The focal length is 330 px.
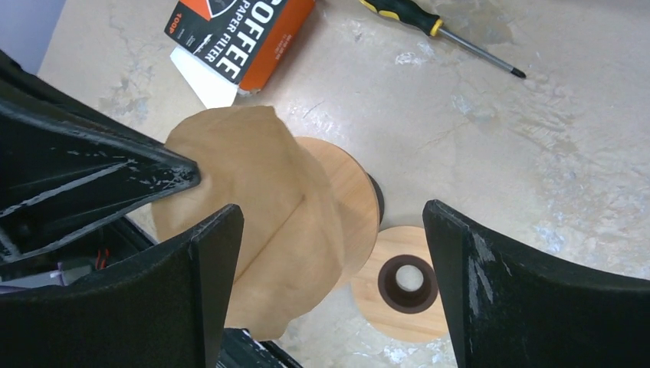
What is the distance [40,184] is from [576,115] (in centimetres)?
40.4

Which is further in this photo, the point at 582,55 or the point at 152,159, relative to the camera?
the point at 582,55

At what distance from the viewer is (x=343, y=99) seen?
0.387m

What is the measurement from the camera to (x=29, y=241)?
0.445ft

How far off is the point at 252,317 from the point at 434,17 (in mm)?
327

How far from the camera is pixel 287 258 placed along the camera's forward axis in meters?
0.173

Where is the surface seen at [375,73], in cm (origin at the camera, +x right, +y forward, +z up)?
(5.0, 37.5, 13.0)

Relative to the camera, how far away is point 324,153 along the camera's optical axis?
0.242 m

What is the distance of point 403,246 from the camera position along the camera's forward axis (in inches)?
13.51

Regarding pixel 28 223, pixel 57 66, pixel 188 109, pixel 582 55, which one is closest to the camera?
pixel 28 223

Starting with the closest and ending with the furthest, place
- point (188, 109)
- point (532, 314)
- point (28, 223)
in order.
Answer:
point (532, 314) → point (28, 223) → point (188, 109)

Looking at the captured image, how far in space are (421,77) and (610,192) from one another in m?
0.212

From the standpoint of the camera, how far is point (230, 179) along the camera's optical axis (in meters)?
0.176

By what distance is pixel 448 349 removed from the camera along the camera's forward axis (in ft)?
1.161

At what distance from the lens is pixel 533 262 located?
3.06 inches

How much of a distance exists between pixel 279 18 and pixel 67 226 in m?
0.296

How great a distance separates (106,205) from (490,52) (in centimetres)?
35.7

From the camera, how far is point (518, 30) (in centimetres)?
33.0

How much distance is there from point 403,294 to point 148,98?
0.435 meters

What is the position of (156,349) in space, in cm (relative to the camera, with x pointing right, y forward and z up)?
(-4.0, 7.5, -3.7)

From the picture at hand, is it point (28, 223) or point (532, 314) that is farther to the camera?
point (28, 223)

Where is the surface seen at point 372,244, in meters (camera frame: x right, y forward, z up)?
(0.029, 0.234, -0.039)

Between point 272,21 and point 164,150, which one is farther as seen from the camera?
point 272,21
